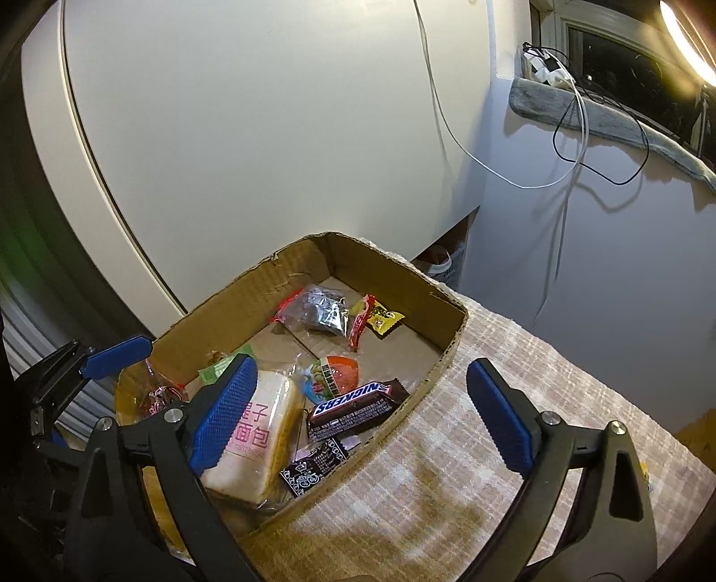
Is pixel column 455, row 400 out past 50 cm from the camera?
no
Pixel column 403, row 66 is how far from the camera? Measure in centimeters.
about 26.3 cm
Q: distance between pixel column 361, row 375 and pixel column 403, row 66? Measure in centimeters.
about 35.3 cm
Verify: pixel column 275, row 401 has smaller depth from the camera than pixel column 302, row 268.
yes
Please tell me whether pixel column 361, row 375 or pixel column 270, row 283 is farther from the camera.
pixel column 270, row 283
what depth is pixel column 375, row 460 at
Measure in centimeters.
about 17.0 cm
